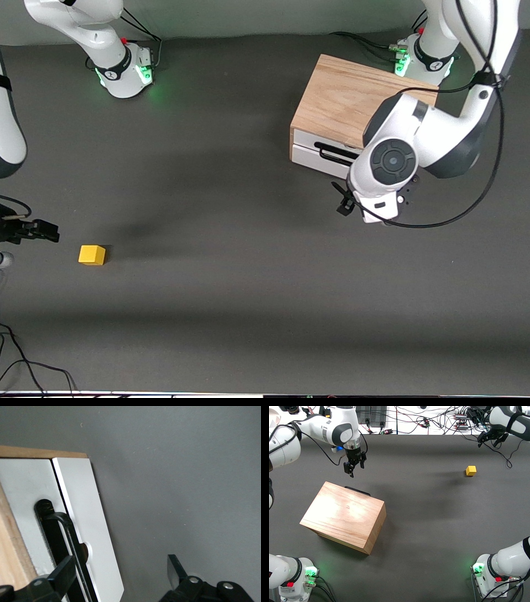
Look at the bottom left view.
[request] Report the depth value at the drawer located at 87,528.
[reply] 27.7 cm
[request] How much distance separates the camera from the spot at 47,501?
[reply] 21.3 cm
[request] Need the closer of the spot at 44,533 and the spot at 211,487 to the camera.
[reply] The spot at 44,533
[request] What's the z-distance of the spot at 143,554 from the camera?
[reply] 37.8 cm
[request] the depth at the spot at 198,462?
[reply] 29.9 cm
[request] Does the gap between the lens and the spot at 197,418 exceed 21 cm?
[reply] Yes
[request] How far away does the spot at 125,424 sit from the point where this was shot?
[reply] 31.0 cm
